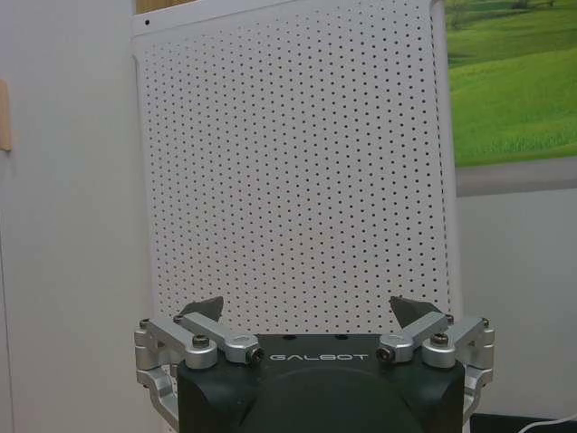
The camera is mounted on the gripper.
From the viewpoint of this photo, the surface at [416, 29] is 54.0 cm away.
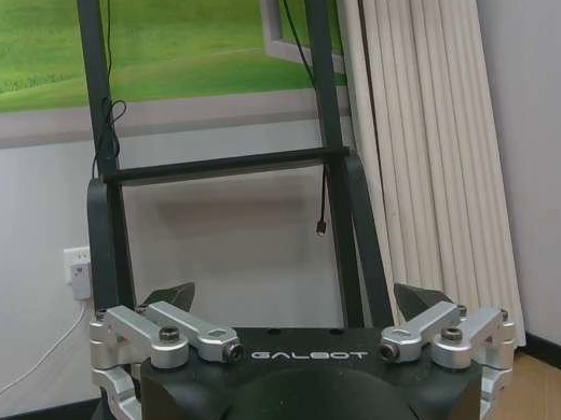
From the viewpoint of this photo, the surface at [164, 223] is 106.0 cm away.
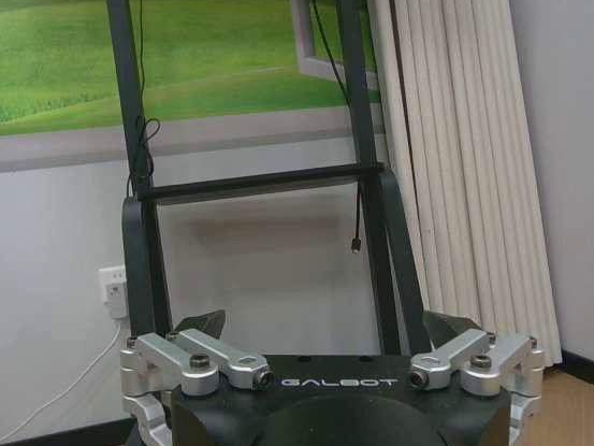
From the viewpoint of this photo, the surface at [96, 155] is 101.8 cm away.
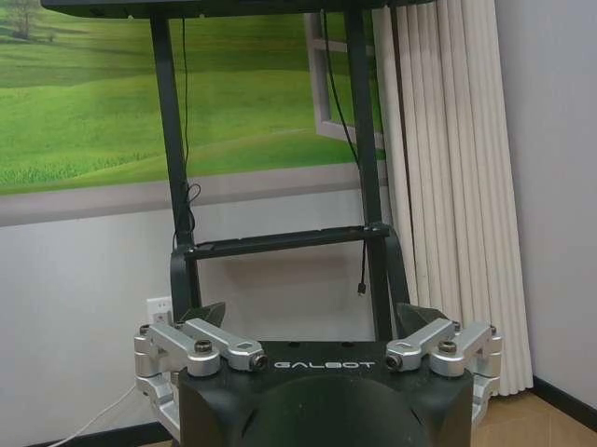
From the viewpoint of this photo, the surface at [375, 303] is 103.6 cm away.
